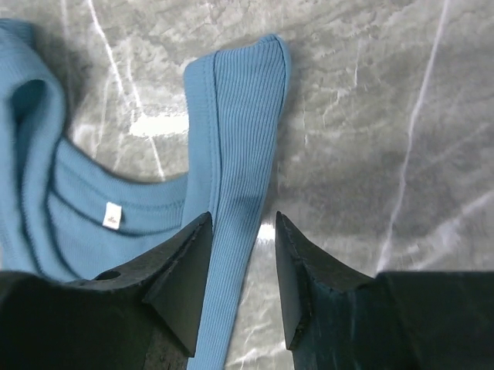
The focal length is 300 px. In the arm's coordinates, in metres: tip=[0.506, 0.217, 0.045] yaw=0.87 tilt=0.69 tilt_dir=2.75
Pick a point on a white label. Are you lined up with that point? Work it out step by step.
White label: pixel (113, 210)
Going straight down, the gripper lands at: (245, 217)
Offset right in the picture ≈ -0.095 m
Offset up in the picture ≈ -0.010 m (measured in the arm's xy plane; from this camera angle, the point appears above the landing spot)
Picture right, in the arm's axes = (cos(yaw), sin(yaw)) = (cos(0.87), sin(0.87)) = (0.645, 0.764)
Picture up, in the arm's axes = (-sin(yaw), cos(yaw)) = (-0.764, 0.645)
Move = offset right × picture right + offset up × picture up = -0.095 × (0.645, 0.764) + (-0.010) × (-0.764, 0.645) = (-0.054, -0.079) m
Target = tip + move = (0.506, 0.217) + (-0.054, -0.079) = (0.452, 0.138) m
Length of the move = √((-0.054)² + (-0.079)²) = 0.096 m
Lined up (within 0.02 m)? 0.096 ≥ 0.02, so no
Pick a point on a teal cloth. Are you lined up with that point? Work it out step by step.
Teal cloth: pixel (55, 193)
Going straight down, the gripper lands at: (245, 217)
Offset right in the picture ≈ -0.141 m
Offset up in the picture ≈ 0.000 m
Picture right, in the arm's axes = (cos(yaw), sin(yaw)) = (cos(0.87), sin(0.87)) = (0.645, 0.764)
Picture up, in the arm's axes = (-sin(yaw), cos(yaw)) = (-0.764, 0.645)
Move = offset right × picture right + offset up × picture up = -0.141 × (0.645, 0.764) + 0.000 × (-0.764, 0.645) = (-0.091, -0.108) m
Target = tip + move = (0.506, 0.217) + (-0.091, -0.108) = (0.415, 0.109) m
Length of the move = √((-0.091)² + (-0.108)²) = 0.141 m
Lined up (within 0.02 m)? 0.141 ≥ 0.02, so no
